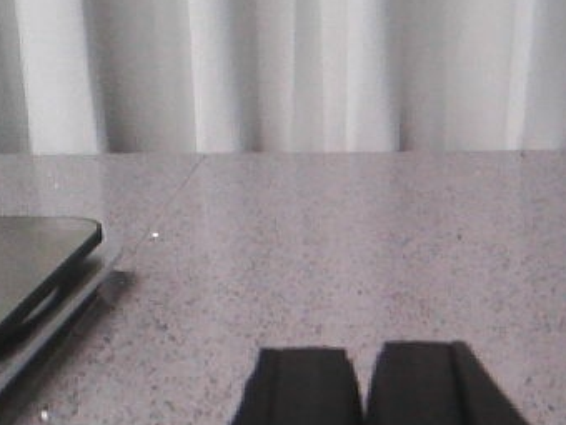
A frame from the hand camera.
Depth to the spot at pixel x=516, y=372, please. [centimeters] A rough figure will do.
36 cm, roughly.

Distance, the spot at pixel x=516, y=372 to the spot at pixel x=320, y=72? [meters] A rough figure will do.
The distance is about 0.42 m.

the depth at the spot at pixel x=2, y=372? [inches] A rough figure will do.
It's about 13 in away.

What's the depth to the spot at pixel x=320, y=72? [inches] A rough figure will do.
Around 29 in.

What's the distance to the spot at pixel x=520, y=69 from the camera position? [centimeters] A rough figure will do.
Depth: 69 cm.

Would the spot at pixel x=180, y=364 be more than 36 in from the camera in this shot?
No.

